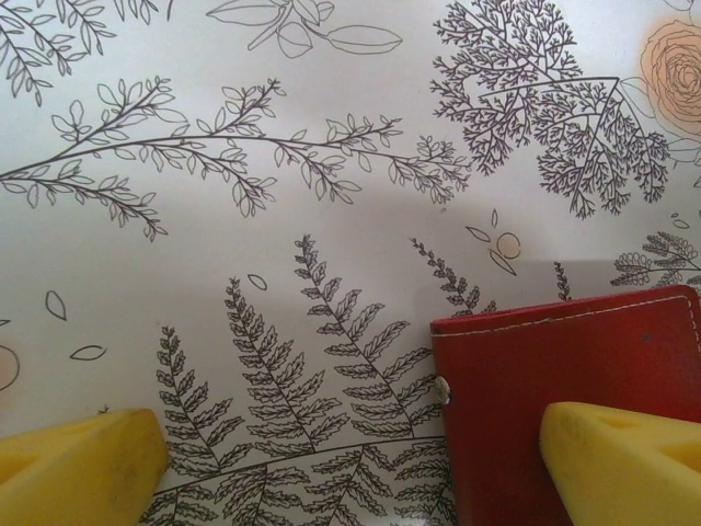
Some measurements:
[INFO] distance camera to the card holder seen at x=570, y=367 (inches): 3.9
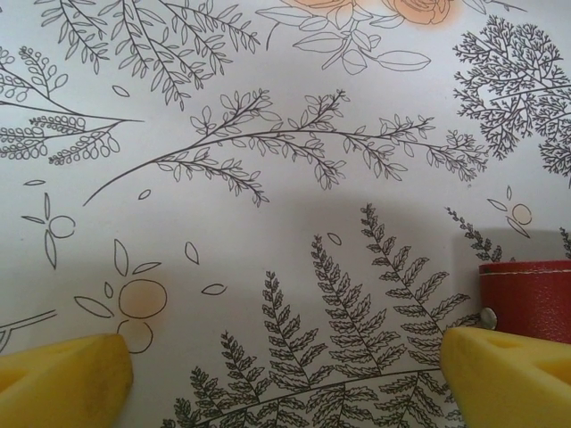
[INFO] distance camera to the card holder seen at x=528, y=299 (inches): 3.7
